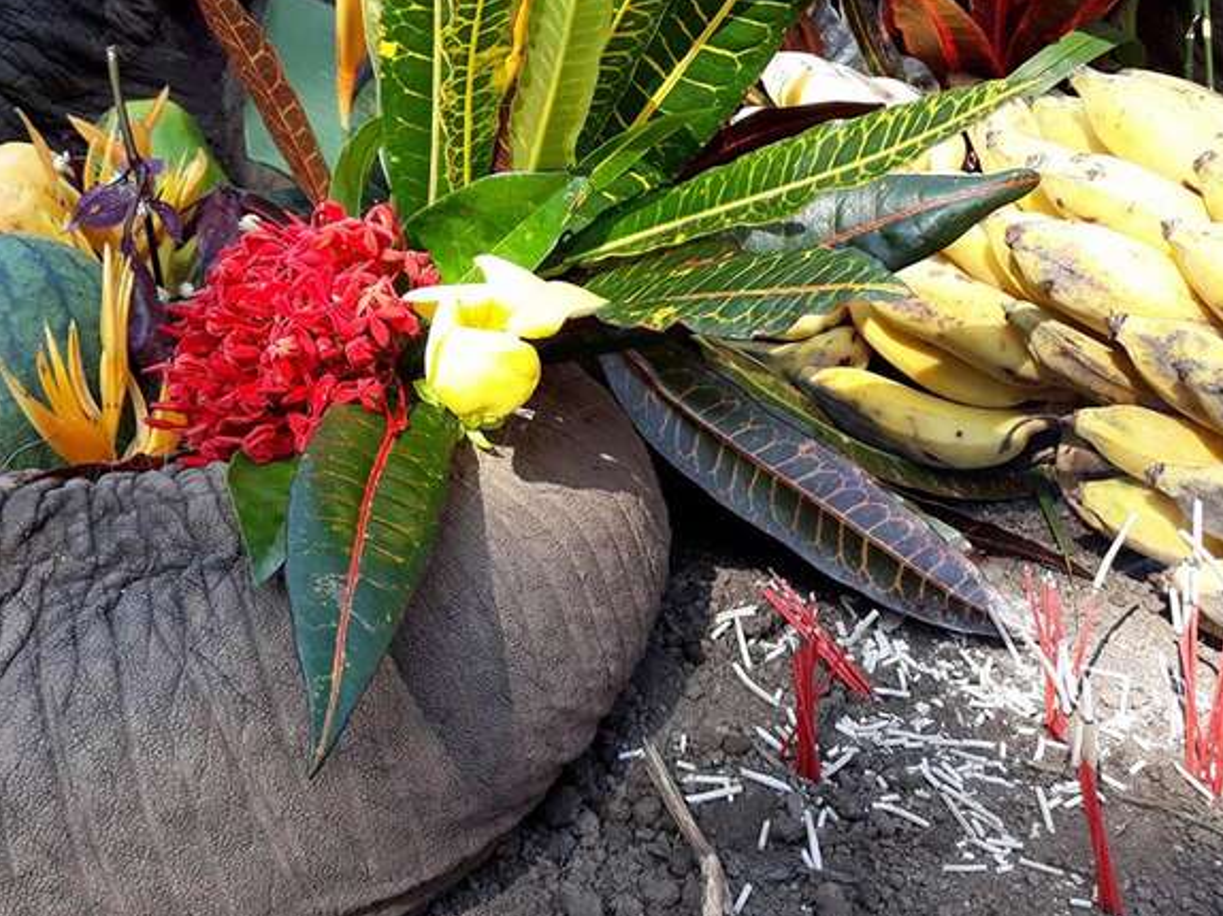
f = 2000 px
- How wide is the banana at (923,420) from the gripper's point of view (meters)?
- Just about 0.042 meters.
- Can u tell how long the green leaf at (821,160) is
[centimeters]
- Maybe 32.0 centimeters.
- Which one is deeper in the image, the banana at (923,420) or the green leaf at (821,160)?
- My answer is the banana.
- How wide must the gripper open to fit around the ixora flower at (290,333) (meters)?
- Around 0.161 meters, I'd say.
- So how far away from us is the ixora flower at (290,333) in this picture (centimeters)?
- The camera is 104.8 centimeters from the ixora flower at (290,333).
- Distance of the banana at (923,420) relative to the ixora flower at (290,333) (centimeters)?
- Just about 44.2 centimeters.
